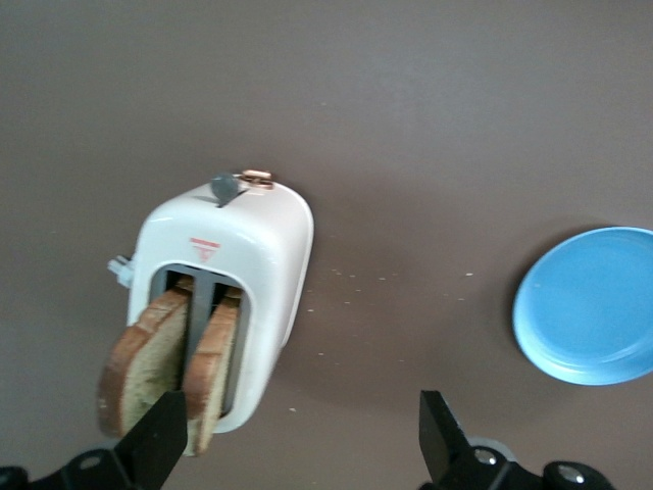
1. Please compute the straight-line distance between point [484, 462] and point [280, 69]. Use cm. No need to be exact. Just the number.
41
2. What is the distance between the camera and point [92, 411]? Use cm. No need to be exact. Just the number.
59
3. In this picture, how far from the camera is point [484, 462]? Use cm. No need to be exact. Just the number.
10
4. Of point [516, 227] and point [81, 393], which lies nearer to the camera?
point [516, 227]
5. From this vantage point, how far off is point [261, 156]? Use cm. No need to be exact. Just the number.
45
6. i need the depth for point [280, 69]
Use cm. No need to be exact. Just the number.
42
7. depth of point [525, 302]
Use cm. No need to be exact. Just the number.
46
